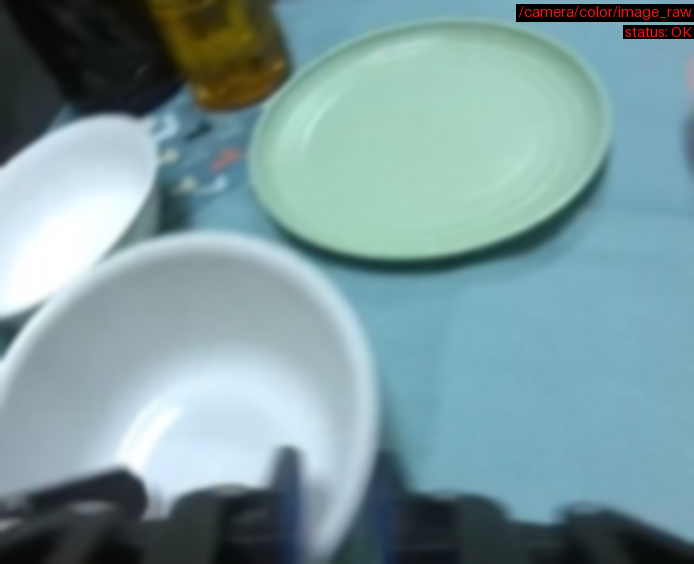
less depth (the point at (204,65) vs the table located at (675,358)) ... The table located at (675,358)
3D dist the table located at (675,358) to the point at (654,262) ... 1.5 in
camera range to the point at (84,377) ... 6.7 in
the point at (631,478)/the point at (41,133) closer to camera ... The point at (631,478)
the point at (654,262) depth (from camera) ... 7.8 in
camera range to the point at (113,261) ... 6.7 in
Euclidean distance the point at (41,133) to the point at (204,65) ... 11.4 in
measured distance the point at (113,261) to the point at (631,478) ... 6.2 in
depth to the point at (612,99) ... 9.8 in
